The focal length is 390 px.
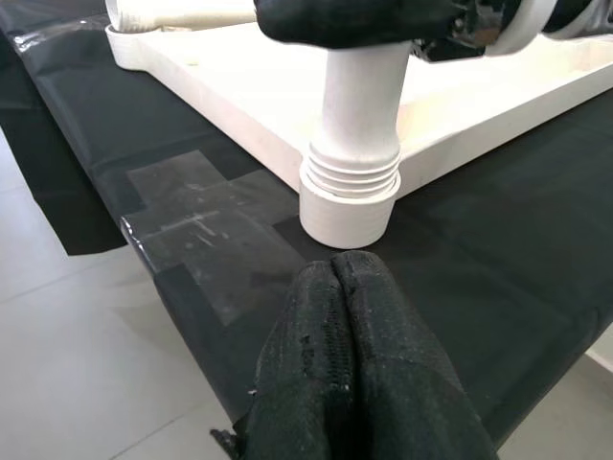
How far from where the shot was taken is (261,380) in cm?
6.5

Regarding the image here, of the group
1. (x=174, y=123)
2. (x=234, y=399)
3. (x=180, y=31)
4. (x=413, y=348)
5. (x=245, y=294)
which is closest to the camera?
(x=413, y=348)

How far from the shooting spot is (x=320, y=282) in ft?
0.262

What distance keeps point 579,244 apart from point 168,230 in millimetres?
243

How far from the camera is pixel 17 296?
3.158ft

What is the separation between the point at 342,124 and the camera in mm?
171

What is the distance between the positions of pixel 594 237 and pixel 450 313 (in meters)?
0.119

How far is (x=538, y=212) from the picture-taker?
0.248 metres

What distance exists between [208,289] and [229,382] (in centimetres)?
5.1

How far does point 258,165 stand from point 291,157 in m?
0.045

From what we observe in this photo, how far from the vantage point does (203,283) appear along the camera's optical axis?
19.7 centimetres

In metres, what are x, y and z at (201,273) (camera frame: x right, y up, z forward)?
(-0.057, -0.024, 0.201)

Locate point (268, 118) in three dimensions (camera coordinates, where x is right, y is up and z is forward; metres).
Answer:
(-0.028, 0.074, 0.259)

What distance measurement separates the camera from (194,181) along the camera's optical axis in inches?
10.25

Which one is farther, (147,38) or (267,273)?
(147,38)

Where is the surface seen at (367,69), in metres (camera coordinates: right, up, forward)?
(0.022, 0.061, 0.148)

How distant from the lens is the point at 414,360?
2.40 inches

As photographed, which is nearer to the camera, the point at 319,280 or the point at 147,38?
the point at 319,280

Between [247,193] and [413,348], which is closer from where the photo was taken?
[413,348]

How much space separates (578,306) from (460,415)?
0.585 feet

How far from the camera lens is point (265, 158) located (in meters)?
0.265

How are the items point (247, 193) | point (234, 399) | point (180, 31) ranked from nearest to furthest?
point (234, 399) → point (247, 193) → point (180, 31)
